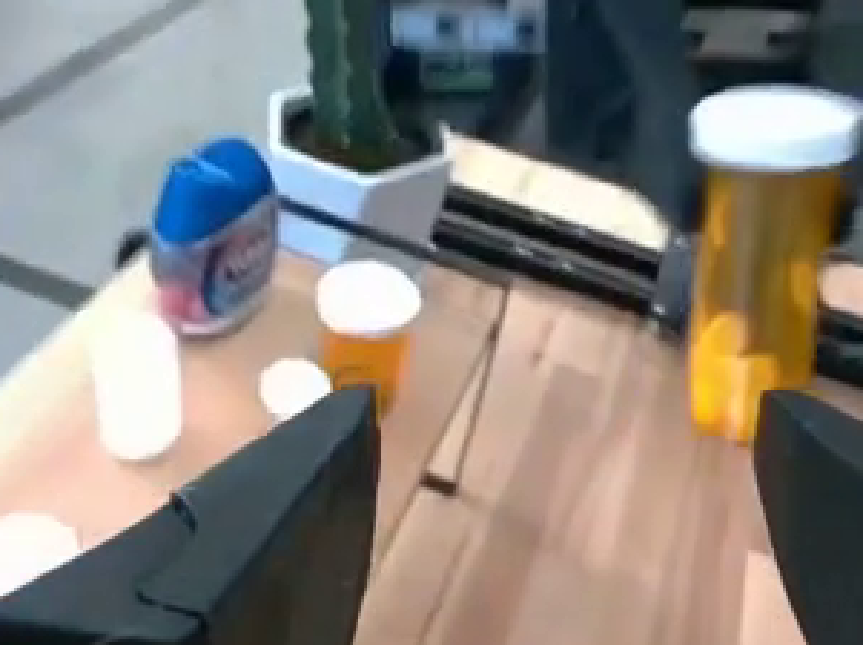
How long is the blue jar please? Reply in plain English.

96 mm end to end.

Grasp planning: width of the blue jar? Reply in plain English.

About 62 mm across.

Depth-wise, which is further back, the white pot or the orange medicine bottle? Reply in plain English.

The white pot lies farther out.

